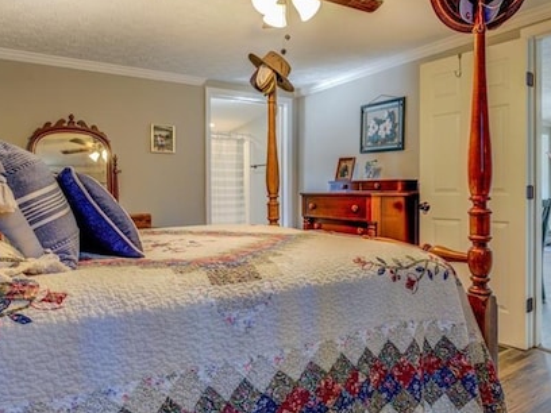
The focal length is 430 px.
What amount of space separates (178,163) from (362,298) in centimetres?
364

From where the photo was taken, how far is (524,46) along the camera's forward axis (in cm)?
271

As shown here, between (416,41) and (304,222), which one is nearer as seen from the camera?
(416,41)

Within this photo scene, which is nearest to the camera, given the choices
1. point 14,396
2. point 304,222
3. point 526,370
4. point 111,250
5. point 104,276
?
point 14,396

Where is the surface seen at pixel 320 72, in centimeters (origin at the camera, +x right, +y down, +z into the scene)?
(46, -131, 431)

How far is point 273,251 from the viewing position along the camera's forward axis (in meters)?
1.38

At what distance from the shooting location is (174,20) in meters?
3.16

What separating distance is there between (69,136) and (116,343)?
3.64 m

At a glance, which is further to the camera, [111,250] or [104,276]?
[111,250]

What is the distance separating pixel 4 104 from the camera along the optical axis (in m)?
3.88

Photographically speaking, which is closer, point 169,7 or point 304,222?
point 169,7

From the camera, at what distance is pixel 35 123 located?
13.1ft

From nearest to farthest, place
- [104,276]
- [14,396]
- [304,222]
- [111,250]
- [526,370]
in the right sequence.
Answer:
1. [14,396]
2. [104,276]
3. [111,250]
4. [526,370]
5. [304,222]

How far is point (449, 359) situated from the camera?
1.34 m

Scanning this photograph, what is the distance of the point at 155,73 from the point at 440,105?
2.73 meters

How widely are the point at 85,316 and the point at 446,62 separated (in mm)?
3079

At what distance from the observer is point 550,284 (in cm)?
468

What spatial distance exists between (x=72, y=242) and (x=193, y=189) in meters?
3.37

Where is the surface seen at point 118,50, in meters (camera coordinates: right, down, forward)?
(-1.28, -1.29, 3.80)

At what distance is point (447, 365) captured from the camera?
52.5 inches

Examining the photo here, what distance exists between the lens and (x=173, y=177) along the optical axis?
15.0ft

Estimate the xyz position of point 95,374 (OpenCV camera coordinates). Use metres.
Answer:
(-0.35, 0.34, 0.89)

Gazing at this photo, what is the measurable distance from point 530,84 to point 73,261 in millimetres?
2796
